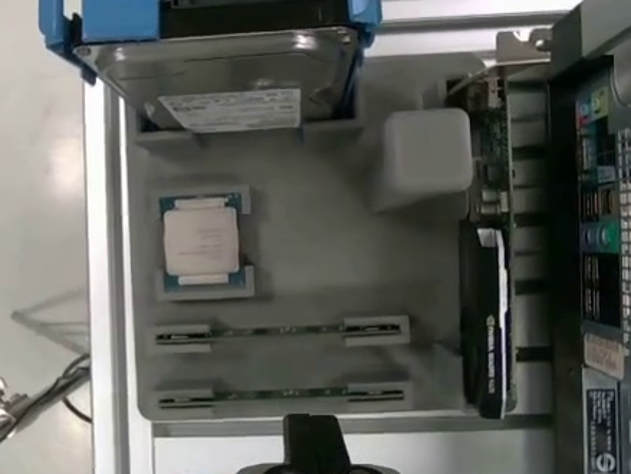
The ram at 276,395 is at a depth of 330mm.
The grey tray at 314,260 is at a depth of 336mm.
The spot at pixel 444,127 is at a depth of 199mm.
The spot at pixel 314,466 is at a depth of 117mm.
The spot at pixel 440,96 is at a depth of 306mm.
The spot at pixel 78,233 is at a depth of 1190mm.
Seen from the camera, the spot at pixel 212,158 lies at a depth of 334mm.
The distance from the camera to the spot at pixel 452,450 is 345mm.
